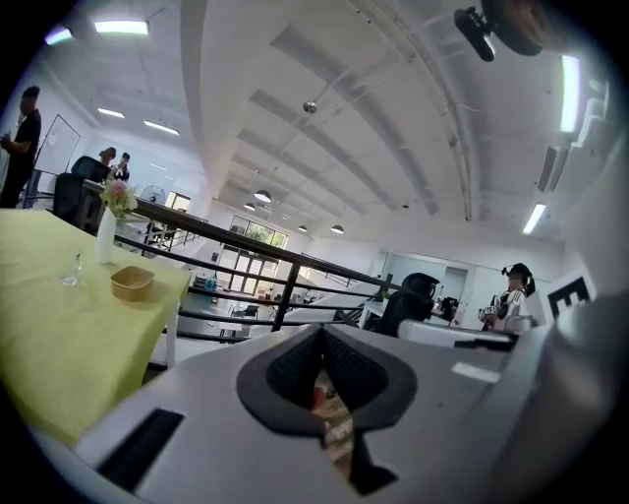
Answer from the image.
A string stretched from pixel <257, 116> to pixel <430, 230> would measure 5.79 metres.
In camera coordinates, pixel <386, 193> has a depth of 4.31 metres.
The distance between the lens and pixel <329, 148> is 3.17 metres.
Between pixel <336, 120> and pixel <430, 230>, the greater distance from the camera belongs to pixel <430, 230>.
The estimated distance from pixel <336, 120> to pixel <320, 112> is 0.35 metres.
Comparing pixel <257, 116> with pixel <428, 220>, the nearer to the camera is pixel <257, 116>.
